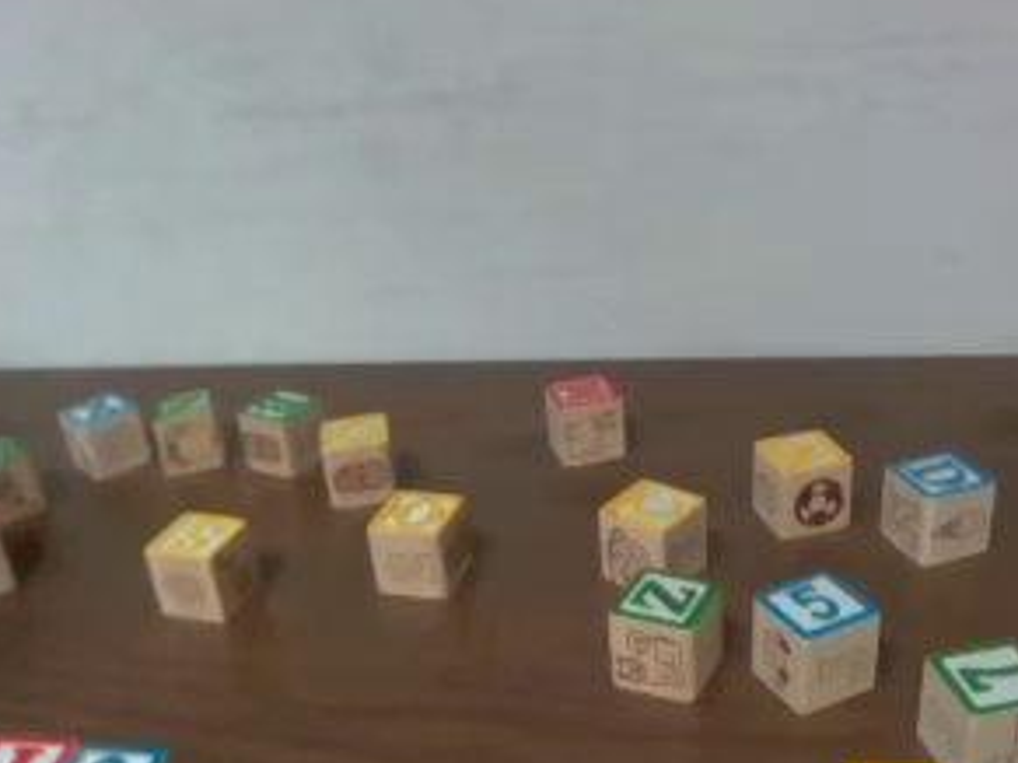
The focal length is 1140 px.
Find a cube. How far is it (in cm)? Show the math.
Position in the image: (816, 628)
Edges: (816, 575), (816, 708)
Span in pixels = 708 - 575 = 133 px
Physical span ≈ 4.3 cm
Distance = focal length · physical span / span in pixels = 1140 · 4.3 / 133 = 36.9 cm
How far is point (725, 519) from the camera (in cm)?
47.6
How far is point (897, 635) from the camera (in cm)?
39.8
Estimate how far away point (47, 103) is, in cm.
61.4
